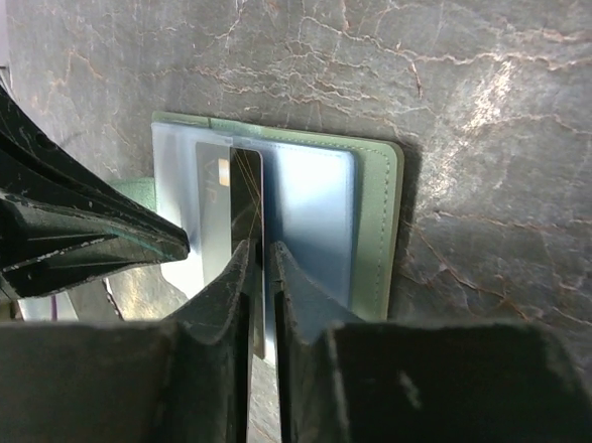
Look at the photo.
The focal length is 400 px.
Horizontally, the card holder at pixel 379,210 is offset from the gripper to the right.
